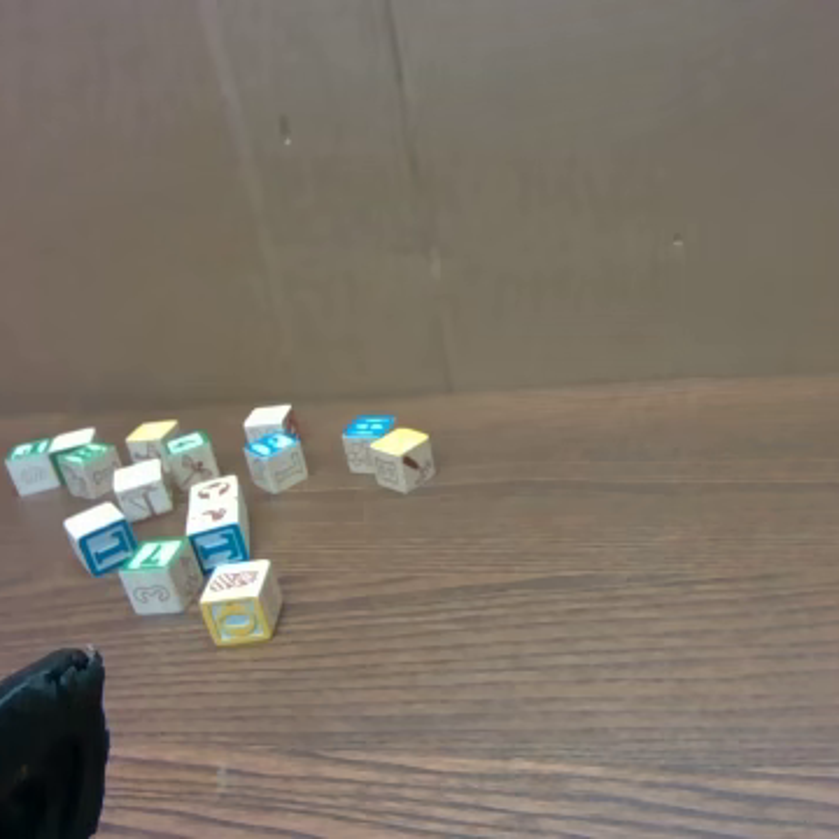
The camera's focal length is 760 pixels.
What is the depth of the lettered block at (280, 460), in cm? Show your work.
Real size ~ 3.8 cm
Endpoints: (251, 475), (301, 450)
Apparent size = sqrt((301 - 251)**2 + (475 - 450)**2) = 56 px
Depth = focal length * real size / apparent size = 760 * 3.8 / 56 = 51.6 cm
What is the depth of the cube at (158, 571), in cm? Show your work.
Real size ~ 4.2 cm
Endpoints: (146, 544), (177, 612)
Apparent size = sqrt((177 - 146)**2 + (612 - 544)**2) = 75 px
Depth = focal length * real size / apparent size = 760 * 4.2 / 75 = 42.6 cm
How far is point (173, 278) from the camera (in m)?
0.656
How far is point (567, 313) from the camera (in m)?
0.611
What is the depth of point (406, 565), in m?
0.436
